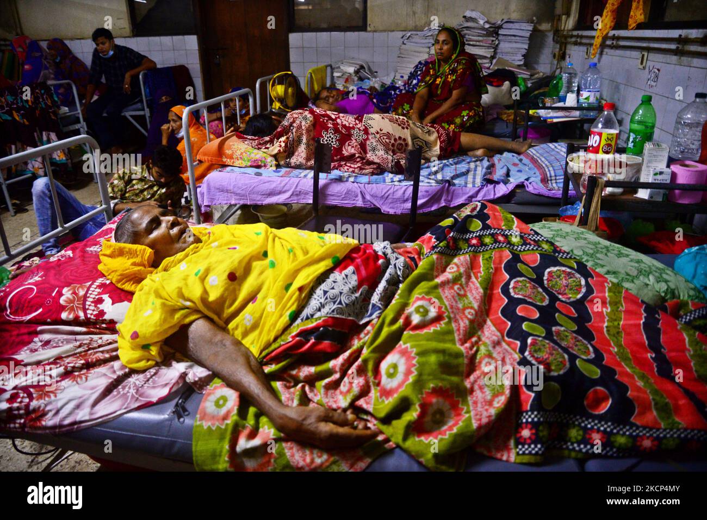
The camera's distance to the cardboard box near x=650, y=167 comes out to 2.05 m.
The camera's distance to the green soda bottle near x=641, y=126 comes out to 2.25 m.
The camera's distance to the yellow garment near x=228, y=287 comes out to 1.66 m.
The camera's distance to the mattress near x=177, y=425 comes out to 1.56 m.
